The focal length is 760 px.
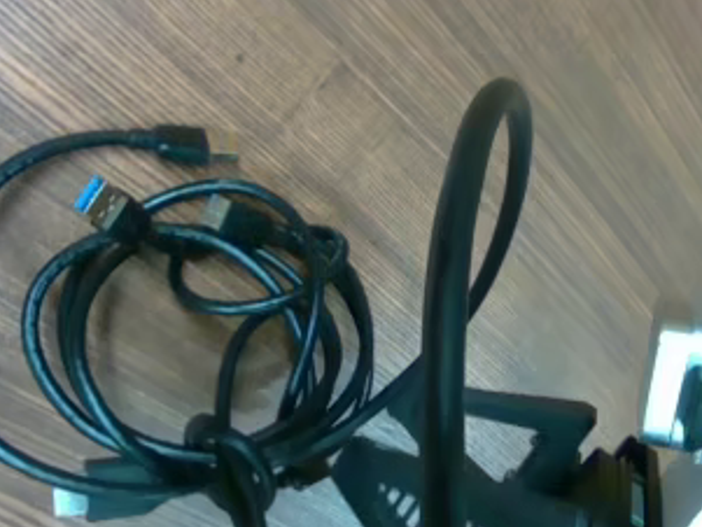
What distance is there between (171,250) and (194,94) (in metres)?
0.062

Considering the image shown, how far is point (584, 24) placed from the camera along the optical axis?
0.390m

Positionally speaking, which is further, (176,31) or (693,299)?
(693,299)

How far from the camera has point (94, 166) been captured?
0.984ft

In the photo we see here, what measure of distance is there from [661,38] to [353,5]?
191 millimetres

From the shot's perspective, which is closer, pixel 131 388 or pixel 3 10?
pixel 3 10

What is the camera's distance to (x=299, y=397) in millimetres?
316

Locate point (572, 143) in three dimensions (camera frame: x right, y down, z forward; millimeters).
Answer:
(119, -64, 400)

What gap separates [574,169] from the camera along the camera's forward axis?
0.404 m

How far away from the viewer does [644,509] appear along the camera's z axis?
21.6 cm

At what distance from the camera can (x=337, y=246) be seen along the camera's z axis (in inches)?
13.30

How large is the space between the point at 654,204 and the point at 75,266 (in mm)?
317

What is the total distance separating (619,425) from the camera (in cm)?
45.6

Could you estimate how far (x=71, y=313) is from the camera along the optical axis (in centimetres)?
28.9

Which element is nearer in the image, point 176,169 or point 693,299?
point 176,169

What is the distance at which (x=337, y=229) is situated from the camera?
1.140 feet

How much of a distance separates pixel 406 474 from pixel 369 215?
150 mm

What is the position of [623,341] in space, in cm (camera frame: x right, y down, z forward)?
(16.7, 4.8, 44.5)

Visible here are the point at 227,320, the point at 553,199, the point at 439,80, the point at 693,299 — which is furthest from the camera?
the point at 693,299

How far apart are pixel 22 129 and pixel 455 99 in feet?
0.607

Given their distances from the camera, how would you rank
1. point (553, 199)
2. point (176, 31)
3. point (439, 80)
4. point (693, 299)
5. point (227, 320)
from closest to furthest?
point (176, 31) < point (227, 320) < point (439, 80) < point (553, 199) < point (693, 299)

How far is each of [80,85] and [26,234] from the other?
0.058 meters

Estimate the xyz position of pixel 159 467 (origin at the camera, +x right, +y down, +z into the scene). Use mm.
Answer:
(-69, 75, 280)
